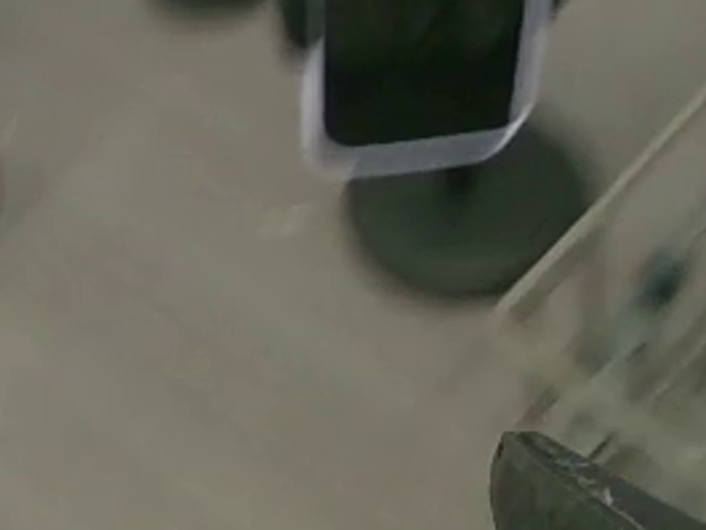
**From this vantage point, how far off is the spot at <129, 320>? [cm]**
Its depth is about 50.1 centimeters.

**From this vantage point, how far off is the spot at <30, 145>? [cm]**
Its depth is about 57.8 centimeters.

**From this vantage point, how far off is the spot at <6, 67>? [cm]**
Its depth is about 61.6 centimeters.

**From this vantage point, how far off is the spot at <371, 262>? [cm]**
Its depth is about 49.4 centimeters.

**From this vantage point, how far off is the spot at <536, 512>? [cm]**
Its depth is about 13.0 centimeters.

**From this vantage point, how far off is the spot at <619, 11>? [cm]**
Its depth is about 55.3 centimeters.

